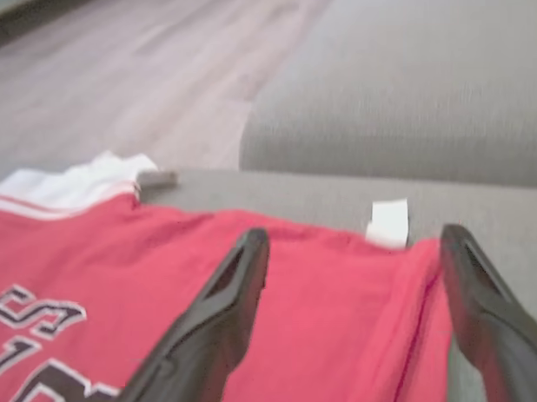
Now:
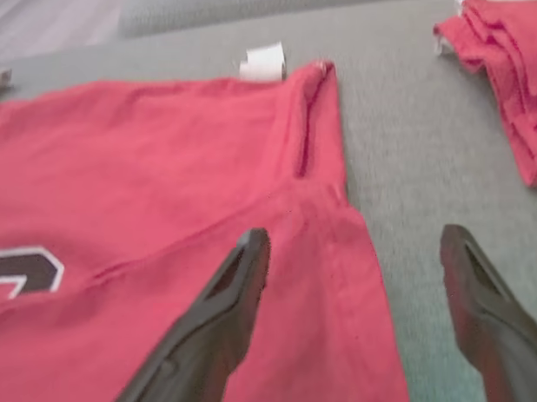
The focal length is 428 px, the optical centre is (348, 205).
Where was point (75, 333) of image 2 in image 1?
out of view
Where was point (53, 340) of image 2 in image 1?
out of view
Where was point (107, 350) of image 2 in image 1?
out of view
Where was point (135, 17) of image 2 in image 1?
[264, 126]
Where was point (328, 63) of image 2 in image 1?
hidden
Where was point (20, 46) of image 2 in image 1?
[162, 72]
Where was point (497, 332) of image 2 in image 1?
on the gripper
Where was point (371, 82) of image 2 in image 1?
out of view
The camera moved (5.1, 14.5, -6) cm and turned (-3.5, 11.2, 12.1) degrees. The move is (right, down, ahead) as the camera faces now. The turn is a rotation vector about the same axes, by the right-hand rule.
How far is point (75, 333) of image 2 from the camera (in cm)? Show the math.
Match in image 1: out of view, so can't triangulate
Depth by eye ≈ 16.2 cm
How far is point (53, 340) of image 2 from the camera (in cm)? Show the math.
Match in image 1: out of view, so can't triangulate
Depth by eye ≈ 16.1 cm
